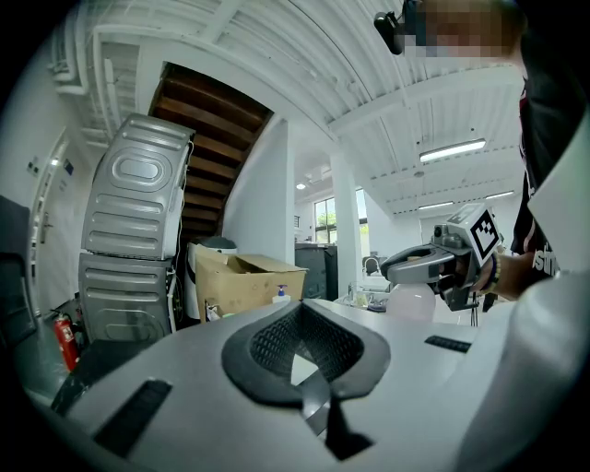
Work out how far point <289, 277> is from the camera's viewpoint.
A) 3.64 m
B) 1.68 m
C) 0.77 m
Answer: C) 0.77 m
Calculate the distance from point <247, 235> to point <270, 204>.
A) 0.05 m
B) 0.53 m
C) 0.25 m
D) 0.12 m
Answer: B) 0.53 m
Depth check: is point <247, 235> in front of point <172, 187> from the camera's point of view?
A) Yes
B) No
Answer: B) No
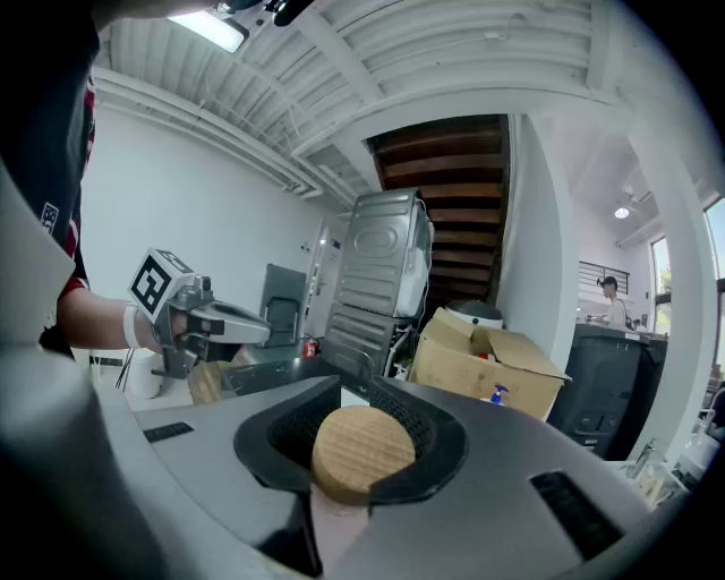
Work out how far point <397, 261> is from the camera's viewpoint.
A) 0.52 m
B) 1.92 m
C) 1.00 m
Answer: C) 1.00 m
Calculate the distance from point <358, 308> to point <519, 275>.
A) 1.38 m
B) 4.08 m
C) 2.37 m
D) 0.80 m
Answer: A) 1.38 m
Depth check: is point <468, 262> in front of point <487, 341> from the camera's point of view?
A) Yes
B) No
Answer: B) No
